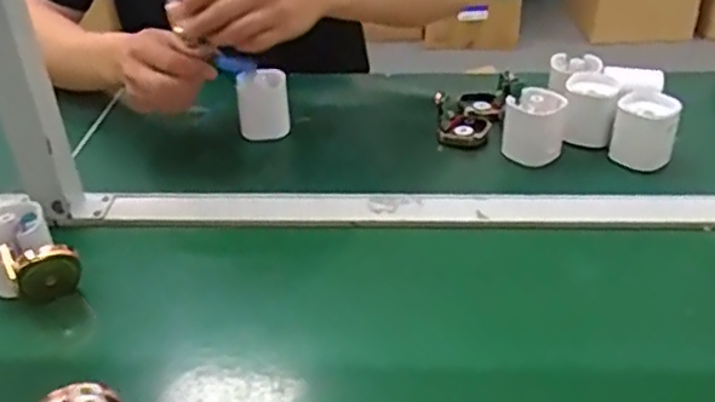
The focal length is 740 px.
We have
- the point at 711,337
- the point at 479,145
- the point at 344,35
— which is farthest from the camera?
the point at 344,35

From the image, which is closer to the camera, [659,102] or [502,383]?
[502,383]

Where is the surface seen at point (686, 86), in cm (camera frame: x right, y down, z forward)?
(46.1, -16.1, 103.4)

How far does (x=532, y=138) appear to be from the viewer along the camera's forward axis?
2.531ft

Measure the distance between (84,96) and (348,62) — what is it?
419 millimetres

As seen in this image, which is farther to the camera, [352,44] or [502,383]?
[352,44]

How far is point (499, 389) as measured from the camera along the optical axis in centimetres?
51.8

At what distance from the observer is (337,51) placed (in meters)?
1.133

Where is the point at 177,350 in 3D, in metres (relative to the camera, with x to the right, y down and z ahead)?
(-0.147, 0.122, 0.601)

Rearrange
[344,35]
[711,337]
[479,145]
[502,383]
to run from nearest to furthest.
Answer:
[502,383] < [711,337] < [479,145] < [344,35]

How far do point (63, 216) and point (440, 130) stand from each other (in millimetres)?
412

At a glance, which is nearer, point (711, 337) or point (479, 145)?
point (711, 337)

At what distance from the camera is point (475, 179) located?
33.30 inches

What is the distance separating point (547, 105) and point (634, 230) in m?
0.172

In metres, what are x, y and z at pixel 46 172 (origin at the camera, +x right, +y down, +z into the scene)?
(-0.297, -0.027, 0.705)

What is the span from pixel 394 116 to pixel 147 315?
36.9 cm

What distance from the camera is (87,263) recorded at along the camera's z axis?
2.167ft

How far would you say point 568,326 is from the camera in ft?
2.115

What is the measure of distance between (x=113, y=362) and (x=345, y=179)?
365mm

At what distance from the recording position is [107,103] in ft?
3.086

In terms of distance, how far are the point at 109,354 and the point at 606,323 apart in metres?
0.417

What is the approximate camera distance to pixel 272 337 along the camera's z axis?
618 mm

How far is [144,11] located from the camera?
1.095m
